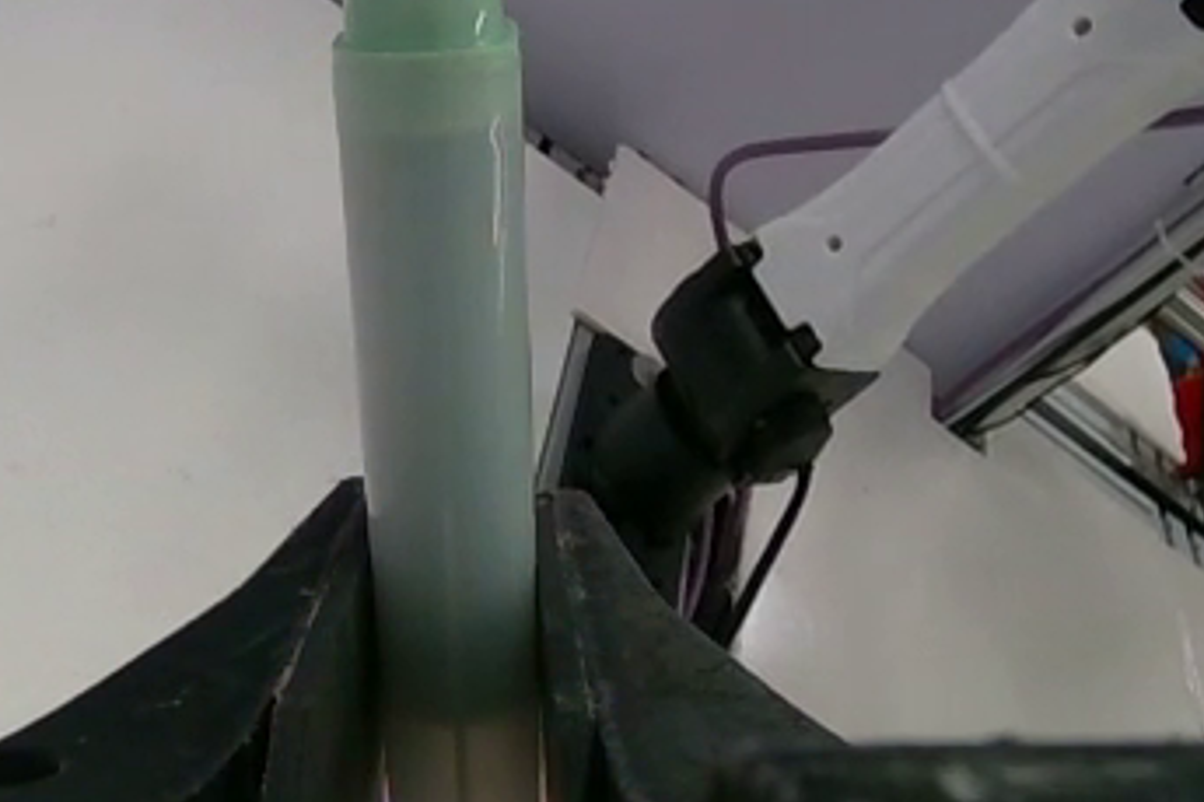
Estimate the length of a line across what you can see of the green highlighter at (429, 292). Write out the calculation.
Physical size ~ 1.4 cm
Edges: (353, 296), (521, 288)
Size in the image = sqrt((521 - 353)**2 + (296 - 288)**2) = 168 px
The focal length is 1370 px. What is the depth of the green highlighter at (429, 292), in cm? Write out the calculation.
Distance from the camera = focal length * physical size / size in the image = 1370 * 1.4 / 168 = 11.4 cm
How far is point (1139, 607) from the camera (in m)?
0.941
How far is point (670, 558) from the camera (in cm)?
64.8
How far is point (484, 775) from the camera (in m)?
0.071
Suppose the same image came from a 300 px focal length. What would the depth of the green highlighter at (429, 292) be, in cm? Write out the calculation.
Distance from the camera = focal length * physical size / size in the image = 300 * 1.4 / 168 = 2.5 cm
